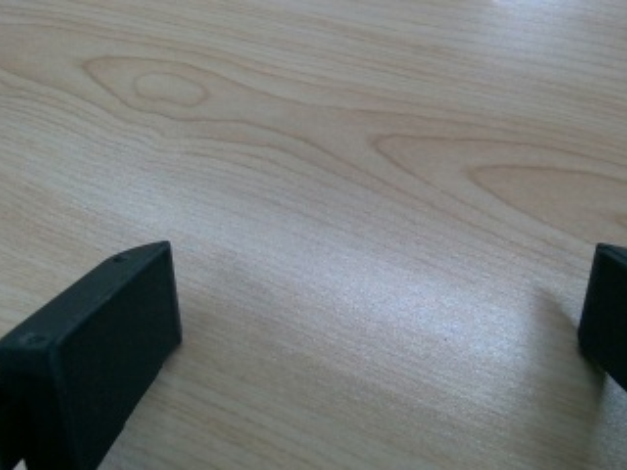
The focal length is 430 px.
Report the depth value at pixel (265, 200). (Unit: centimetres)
11.3 cm
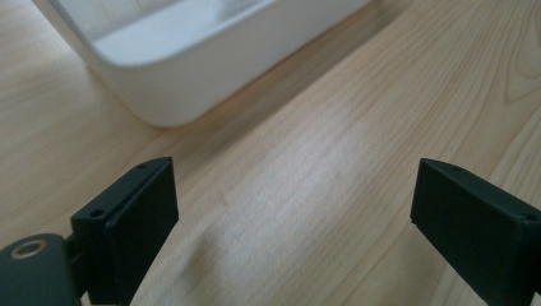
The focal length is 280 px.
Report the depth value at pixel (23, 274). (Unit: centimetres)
5.1 cm
